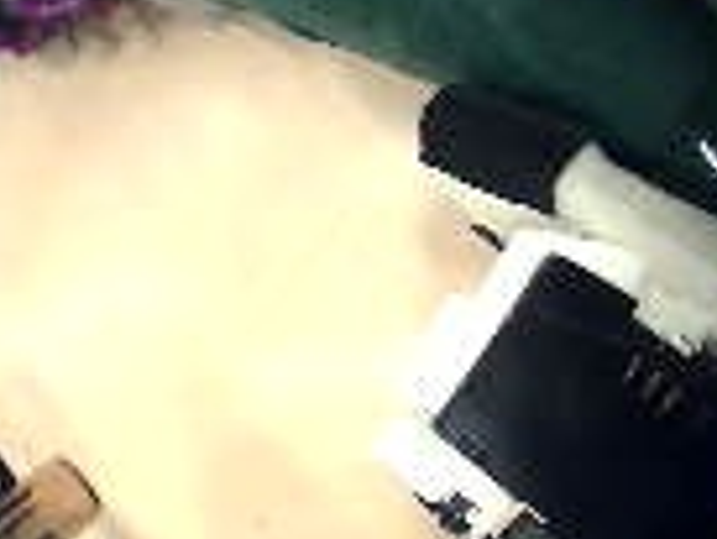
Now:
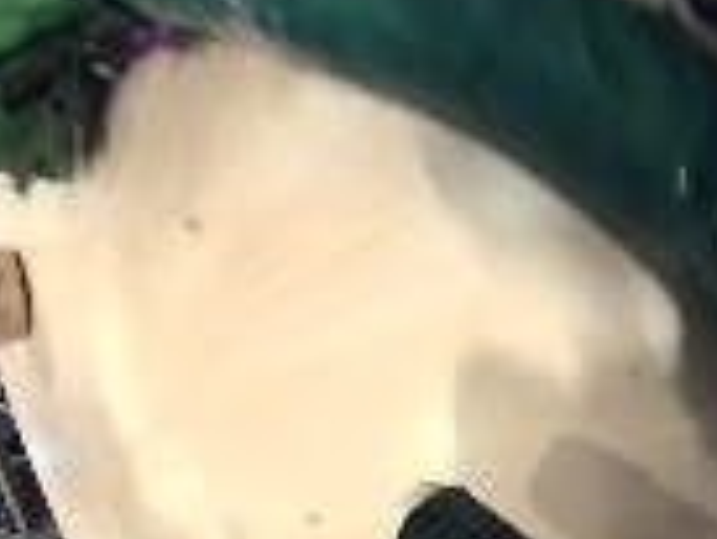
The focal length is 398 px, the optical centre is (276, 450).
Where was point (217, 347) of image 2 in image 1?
out of view
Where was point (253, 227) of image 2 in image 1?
[303, 536]
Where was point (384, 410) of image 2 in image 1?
out of view
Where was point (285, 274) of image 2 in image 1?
out of view
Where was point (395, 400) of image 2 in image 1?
out of view
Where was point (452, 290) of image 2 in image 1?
out of view
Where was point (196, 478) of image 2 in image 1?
out of view
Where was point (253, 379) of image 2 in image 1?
out of view
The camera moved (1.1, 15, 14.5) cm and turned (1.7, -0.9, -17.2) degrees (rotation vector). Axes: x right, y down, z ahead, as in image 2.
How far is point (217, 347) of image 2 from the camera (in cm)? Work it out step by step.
Match in image 1: out of view, so can't triangulate
Depth ≈ 16.6 cm
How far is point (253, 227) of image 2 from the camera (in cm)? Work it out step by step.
Match in image 1: (303, 536)
Lens distortion: too large to triangulate
Depth ≈ 12.9 cm
